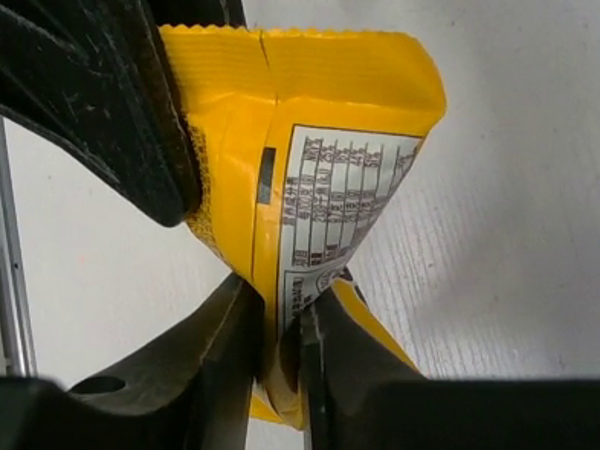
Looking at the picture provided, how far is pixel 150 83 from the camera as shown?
103 mm

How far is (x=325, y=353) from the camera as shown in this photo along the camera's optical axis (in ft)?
0.297

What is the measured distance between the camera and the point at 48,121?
117mm

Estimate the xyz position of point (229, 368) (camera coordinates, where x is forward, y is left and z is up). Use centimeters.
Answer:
(9.2, 1.1, -2.2)

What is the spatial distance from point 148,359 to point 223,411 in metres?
0.013

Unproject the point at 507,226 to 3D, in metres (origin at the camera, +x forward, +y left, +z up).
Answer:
(0.235, -0.082, -0.001)

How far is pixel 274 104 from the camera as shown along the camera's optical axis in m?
0.104

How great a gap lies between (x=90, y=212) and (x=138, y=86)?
0.875ft

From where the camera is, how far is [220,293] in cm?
12.1

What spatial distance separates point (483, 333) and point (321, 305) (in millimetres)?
147

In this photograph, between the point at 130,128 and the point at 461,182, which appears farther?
the point at 461,182

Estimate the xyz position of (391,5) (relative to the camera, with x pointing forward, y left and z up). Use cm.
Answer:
(26.1, -4.0, 9.7)

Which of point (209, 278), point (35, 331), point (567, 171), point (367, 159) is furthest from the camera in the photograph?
point (35, 331)

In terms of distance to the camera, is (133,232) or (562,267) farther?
(133,232)

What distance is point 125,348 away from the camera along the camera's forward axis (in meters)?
0.334

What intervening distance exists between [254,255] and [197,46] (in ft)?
0.125

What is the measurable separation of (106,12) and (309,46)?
33 millimetres

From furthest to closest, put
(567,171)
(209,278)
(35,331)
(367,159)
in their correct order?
(35,331) > (209,278) > (567,171) > (367,159)

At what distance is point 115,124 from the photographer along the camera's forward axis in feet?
0.359

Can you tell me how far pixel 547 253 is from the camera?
228 mm

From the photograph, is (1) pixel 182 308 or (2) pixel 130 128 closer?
(2) pixel 130 128

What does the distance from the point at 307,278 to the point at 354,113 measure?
0.103 feet

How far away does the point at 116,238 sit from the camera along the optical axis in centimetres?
34.0
